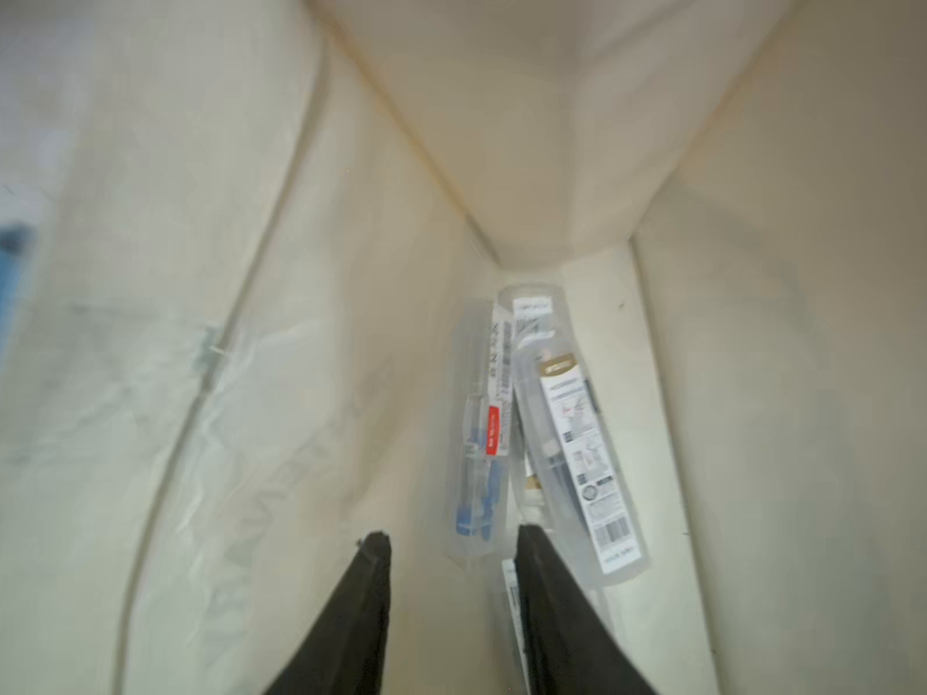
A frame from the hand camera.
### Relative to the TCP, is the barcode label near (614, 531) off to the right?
Yes

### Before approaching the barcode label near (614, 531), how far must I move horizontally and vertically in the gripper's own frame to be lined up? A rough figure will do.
3 in to the right / 4 in down

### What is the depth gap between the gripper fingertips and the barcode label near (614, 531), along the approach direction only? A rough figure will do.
3 in

